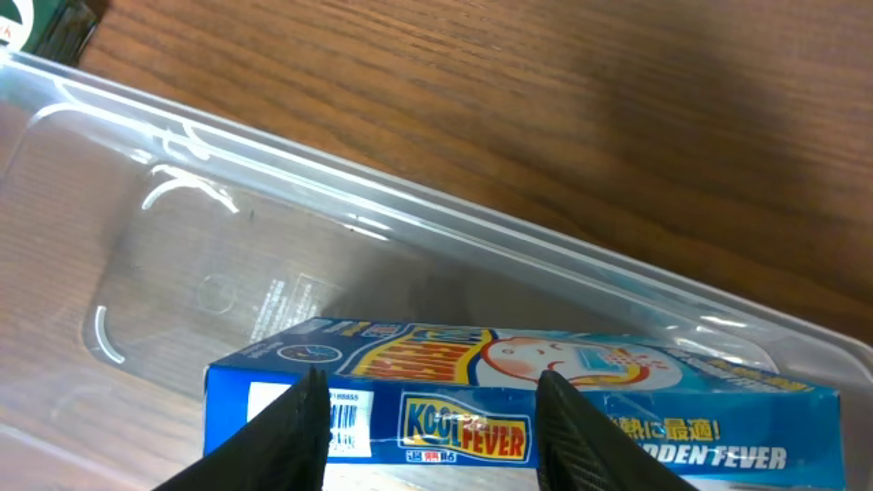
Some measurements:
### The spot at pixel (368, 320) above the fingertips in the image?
Yes.

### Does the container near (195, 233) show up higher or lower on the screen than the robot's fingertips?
Higher.

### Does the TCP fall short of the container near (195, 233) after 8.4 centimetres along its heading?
yes

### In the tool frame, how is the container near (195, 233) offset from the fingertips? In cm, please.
12.6 centimetres to the left / 2.1 centimetres down / 14.2 centimetres forward.

